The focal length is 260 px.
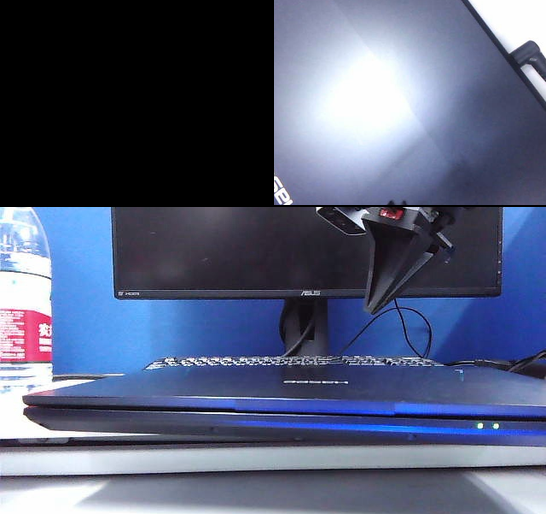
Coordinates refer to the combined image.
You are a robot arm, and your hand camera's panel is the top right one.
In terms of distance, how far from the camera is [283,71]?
0.18m

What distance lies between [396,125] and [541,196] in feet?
0.30

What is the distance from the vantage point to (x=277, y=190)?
18.3 centimetres

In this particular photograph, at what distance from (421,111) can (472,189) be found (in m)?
0.06

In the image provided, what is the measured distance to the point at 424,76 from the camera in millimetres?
162

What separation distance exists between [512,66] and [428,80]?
0.166ft

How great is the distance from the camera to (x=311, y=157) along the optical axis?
0.584ft

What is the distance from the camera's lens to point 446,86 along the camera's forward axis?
0.522 feet

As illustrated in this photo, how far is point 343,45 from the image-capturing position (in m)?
0.17

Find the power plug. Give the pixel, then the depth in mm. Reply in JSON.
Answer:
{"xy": [538, 63], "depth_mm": 164}

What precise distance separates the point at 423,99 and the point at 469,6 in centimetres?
6.4

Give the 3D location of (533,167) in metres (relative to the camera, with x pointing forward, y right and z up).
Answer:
(0.147, 0.070, -0.036)

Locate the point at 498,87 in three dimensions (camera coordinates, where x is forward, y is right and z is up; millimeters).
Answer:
(154, 53, 9)

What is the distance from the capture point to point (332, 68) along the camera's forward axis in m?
0.17

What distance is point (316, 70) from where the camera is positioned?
17.7 centimetres
